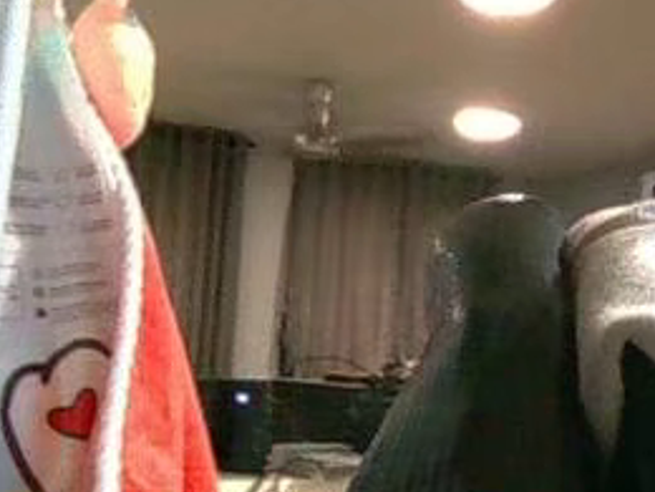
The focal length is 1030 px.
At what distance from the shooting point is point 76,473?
0.496 m

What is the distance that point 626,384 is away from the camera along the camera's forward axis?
0.069 m

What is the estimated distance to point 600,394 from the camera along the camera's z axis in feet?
0.231

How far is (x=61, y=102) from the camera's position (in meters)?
0.515

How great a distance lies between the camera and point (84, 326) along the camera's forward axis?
0.502 meters

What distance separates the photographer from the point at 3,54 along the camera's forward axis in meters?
0.420

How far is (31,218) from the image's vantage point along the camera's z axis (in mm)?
507

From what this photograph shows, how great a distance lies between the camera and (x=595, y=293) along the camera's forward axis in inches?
3.06

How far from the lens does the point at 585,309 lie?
7.7cm
